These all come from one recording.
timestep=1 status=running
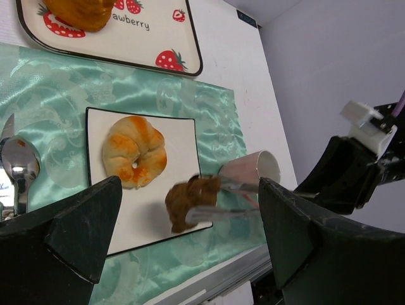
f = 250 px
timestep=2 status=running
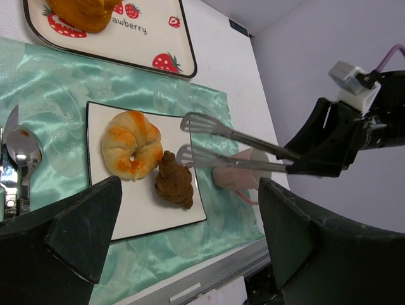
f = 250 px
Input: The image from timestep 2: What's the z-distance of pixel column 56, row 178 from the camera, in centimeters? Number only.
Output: 34.1
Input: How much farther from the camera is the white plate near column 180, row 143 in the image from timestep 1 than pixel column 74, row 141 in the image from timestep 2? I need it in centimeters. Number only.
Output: 10.6
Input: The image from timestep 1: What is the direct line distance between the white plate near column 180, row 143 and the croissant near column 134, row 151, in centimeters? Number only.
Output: 12.6
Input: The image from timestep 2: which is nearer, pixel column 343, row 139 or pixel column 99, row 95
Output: pixel column 343, row 139
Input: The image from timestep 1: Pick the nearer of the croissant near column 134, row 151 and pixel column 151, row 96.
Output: croissant near column 134, row 151
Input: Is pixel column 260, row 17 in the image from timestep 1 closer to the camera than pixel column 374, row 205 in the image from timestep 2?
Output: No.
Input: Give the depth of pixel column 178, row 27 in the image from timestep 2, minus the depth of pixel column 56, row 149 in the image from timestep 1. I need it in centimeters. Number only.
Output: 27.4
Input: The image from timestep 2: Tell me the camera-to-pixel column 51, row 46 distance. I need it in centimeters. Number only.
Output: 37.2
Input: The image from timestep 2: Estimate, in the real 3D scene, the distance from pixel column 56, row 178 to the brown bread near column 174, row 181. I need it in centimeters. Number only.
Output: 17.2
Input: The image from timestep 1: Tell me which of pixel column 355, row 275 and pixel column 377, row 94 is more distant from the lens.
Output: pixel column 377, row 94
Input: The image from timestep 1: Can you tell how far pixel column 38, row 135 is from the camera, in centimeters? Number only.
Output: 32.9
